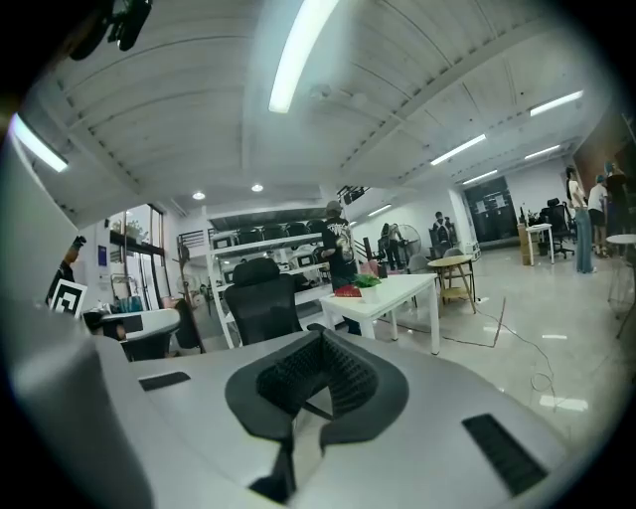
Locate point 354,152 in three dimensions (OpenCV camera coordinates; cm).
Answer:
(60.4, -197.6, 250.4)

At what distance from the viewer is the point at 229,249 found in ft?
5.298

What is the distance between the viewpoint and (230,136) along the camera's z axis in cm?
150.1

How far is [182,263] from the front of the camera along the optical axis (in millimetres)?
1434

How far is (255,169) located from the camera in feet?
7.643

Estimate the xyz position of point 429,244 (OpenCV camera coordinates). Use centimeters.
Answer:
(361.0, -40.5, 443.0)

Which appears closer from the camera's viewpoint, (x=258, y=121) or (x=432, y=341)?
(x=432, y=341)

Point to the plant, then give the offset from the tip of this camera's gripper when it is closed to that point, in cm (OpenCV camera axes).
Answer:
(369, 282), offset (27.6, 10.2, 73.3)

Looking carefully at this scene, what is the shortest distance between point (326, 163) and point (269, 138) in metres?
1.287

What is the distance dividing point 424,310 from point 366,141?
2.989 meters

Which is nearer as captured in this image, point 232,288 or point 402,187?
point 232,288

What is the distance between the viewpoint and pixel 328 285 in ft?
8.875

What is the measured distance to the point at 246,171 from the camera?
210.6cm

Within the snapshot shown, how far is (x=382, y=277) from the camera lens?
57.13 inches

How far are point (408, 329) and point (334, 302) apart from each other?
137.2cm

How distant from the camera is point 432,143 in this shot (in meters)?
2.248

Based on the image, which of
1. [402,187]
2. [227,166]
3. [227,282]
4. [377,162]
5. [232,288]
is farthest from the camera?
[402,187]

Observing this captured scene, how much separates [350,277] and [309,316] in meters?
1.518
